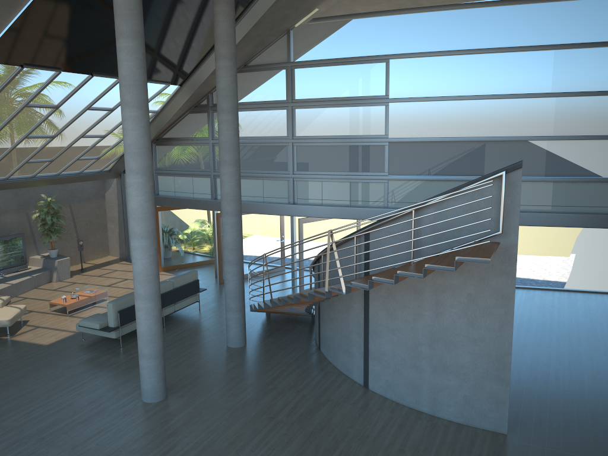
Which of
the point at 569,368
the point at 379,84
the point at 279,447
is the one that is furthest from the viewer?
the point at 379,84

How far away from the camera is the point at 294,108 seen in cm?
1309

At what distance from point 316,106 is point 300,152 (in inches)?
47.2

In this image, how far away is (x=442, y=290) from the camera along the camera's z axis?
7174 millimetres

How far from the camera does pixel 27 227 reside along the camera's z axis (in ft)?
50.1

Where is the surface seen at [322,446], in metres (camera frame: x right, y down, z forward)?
(0.24, 2.84, 6.83)

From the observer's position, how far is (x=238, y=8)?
10613 millimetres

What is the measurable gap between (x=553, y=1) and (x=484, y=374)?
8.09 metres

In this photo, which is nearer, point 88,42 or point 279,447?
point 279,447

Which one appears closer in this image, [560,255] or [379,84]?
[379,84]

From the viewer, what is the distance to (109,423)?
747 centimetres

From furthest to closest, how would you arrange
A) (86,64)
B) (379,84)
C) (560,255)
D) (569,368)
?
(560,255) → (379,84) → (86,64) → (569,368)

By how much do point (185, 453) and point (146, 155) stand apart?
404 cm

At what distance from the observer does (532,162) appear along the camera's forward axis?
11.4 m

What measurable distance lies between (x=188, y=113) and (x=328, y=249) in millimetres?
9488

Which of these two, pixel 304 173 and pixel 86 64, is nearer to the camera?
pixel 86 64

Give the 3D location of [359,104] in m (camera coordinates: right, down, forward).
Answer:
(1.31, -2.91, 12.39)

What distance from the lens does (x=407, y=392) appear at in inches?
306

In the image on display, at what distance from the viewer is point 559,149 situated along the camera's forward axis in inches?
443

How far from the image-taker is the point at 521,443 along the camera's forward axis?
6.84 meters

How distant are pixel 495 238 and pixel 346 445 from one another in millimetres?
3291

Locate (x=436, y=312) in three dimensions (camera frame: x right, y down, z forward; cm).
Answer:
(182, 116, 727)

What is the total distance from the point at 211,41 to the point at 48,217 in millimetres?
7297
